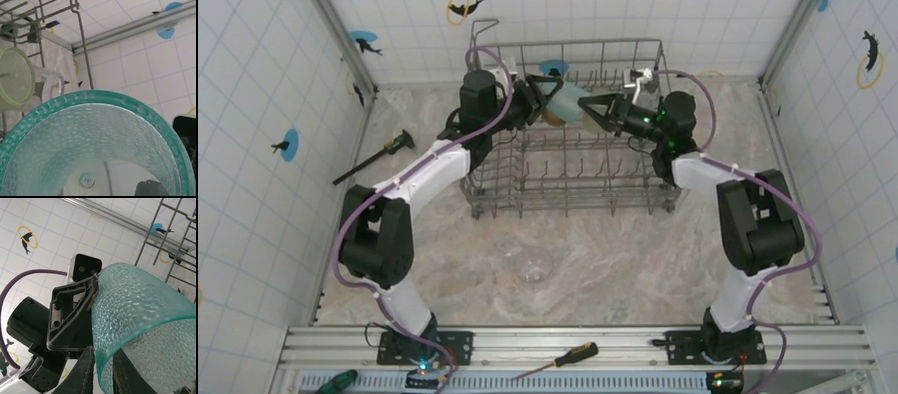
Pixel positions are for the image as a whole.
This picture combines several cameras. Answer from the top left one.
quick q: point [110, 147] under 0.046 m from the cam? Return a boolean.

false

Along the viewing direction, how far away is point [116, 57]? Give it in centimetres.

78.2 cm

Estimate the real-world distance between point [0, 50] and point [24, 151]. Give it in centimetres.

17.2 cm

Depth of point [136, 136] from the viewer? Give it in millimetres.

94 mm

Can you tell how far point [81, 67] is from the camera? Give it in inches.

32.3 in

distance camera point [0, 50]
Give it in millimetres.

236 mm

